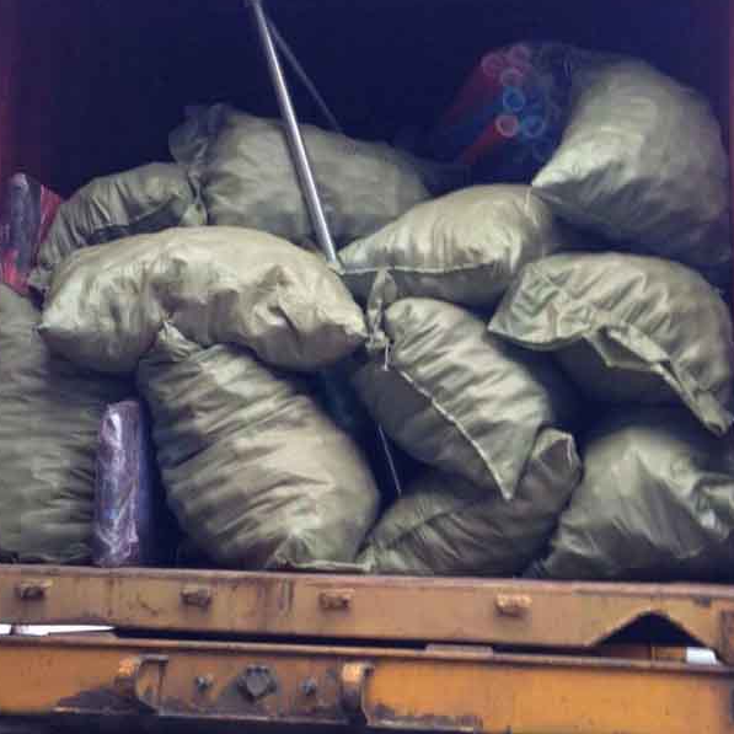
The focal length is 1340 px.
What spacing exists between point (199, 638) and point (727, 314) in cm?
125

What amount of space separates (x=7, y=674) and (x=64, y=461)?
52 cm

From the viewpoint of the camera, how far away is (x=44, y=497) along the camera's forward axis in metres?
2.84

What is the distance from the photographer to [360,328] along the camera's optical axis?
2.74 metres

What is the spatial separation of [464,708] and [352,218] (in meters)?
1.42

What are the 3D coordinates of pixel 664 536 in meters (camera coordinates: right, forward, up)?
(0.55, 2.48, -0.31)

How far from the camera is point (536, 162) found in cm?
340

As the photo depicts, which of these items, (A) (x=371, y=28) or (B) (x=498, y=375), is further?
(A) (x=371, y=28)

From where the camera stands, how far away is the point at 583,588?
237 cm

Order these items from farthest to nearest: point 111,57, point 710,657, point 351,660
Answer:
1. point 111,57
2. point 710,657
3. point 351,660

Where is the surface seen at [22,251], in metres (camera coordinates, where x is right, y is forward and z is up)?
(-0.82, 3.21, 0.28)

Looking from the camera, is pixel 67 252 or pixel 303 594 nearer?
pixel 303 594

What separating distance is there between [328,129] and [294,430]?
1.55 metres

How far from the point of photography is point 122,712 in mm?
2450

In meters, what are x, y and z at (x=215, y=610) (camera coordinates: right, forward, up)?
(-0.28, 2.48, -0.45)

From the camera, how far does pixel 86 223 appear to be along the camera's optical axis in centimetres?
325

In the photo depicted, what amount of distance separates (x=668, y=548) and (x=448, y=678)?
487 millimetres

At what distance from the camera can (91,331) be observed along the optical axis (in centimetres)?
278

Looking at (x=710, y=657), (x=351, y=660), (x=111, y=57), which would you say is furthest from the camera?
(x=111, y=57)

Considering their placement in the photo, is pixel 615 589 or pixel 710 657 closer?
pixel 615 589

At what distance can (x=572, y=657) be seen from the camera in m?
2.32

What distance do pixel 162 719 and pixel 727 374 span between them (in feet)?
4.14

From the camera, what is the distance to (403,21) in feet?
13.2
